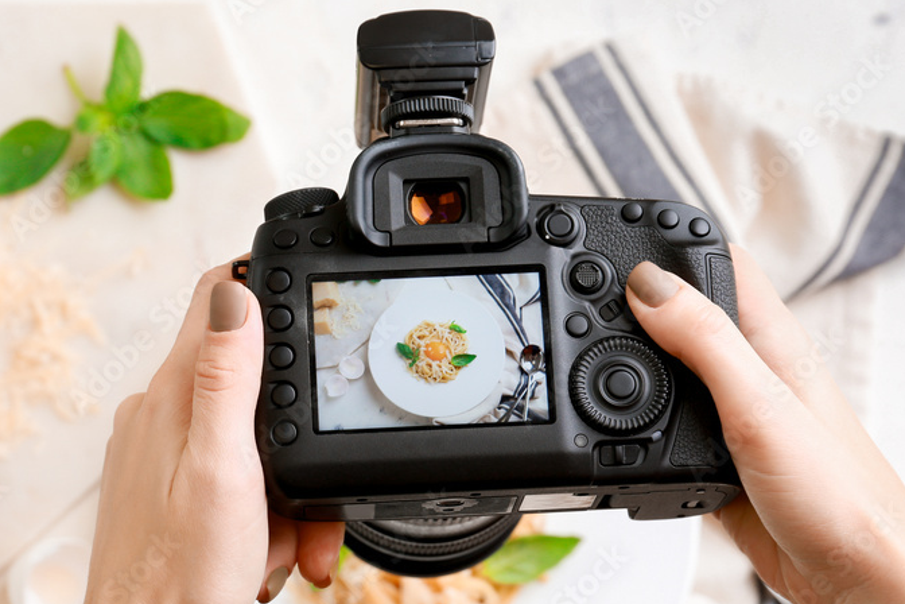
### Quick check: the dslr camera at pixel x=467, y=330 wider than 0.08 meters? Reply YES or NO.
YES

### Which is at a greater distance from the camera, the green herb sprig at pixel x=109, y=138 or the dslr camera at pixel x=467, y=330? Answer in a sentence.
The farther one is the green herb sprig.

### Tell me how far into the scene the striped kitchen towel at pixel x=749, y=165 sits, measured from the camera. Answer in a sentence.
Its depth is about 0.677 meters.

